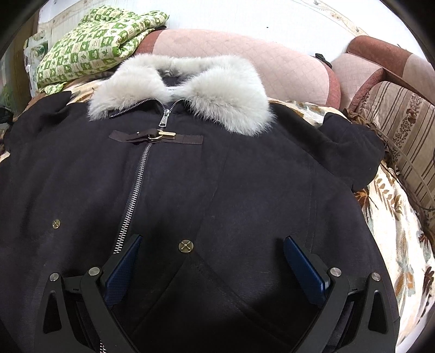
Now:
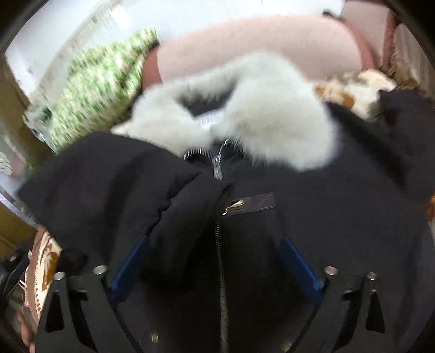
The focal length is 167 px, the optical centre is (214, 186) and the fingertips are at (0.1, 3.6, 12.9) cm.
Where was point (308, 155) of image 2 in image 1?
[240, 123]
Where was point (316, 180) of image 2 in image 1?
[242, 139]
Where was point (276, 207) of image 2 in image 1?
[202, 144]
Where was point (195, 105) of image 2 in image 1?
[169, 77]
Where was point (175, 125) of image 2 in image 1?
[148, 79]
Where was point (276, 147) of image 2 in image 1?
[216, 109]
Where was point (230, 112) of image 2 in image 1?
[192, 81]
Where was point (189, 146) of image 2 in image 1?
[151, 94]
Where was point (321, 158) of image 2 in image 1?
[250, 127]
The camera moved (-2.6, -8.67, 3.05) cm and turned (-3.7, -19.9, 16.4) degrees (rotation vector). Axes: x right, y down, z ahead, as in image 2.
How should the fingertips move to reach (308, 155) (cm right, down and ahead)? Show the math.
Match in image 1: (240, 123)
Lens distortion: large, but it mostly cancels out here
With the camera's turn undone = (240, 123) rotated by (3.7, 19.9, -16.4) degrees = (282, 88)
Disparity in y = 88 - 155 = -67 px
Pixels from centre = 88 - 186 = -98 px
Depth = (focal length · move down - pixels from centre · move ahead) / disparity = (167 · (-8.67) - (-98) · 3.05) / (-67) = (-1447.89 - (-298.9)) / (-67) = -1148.99 / (-67) = 17.1 cm
Right of the camera ≈ 10.9 cm
Down from the camera ≈ -3.6 cm
Offset = (right, down, depth) - fingertips = (10.9, -3.6, 17.1) - (0.1, 3.6, 12.9) = (10.8, -7.2, 4.2) cm
Is that point where the fingertips would close? no
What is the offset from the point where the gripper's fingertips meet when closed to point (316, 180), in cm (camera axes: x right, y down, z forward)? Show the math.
Match in image 1: (242, 139)
Lens distortion: large, but it mostly cancels out here
With the camera's turn undone = (242, 139) rotated by (3.7, 19.9, -16.4) degrees = (289, 105)
Disparity in y = 105 - 180 = -75 px
Pixels from centre = 105 - 186 = -81 px
Depth = (focal length · move down - pixels from centre · move ahead) / disparity = (167 · (-8.67) - (-81) · 3.05) / (-75) = (-1447.89 - (-247.05)) / (-75) = -1200.84 / (-75) = 16.0 cm
Right of the camera ≈ 11.2 cm
Down from the camera ≈ -0.8 cm
Offset = (right, down, depth) - fingertips = (11.2, -0.8, 16.0) - (0.1, 3.6, 12.9) = (11.1, -4.4, 3.1) cm
Is that point where the fingertips would close? no
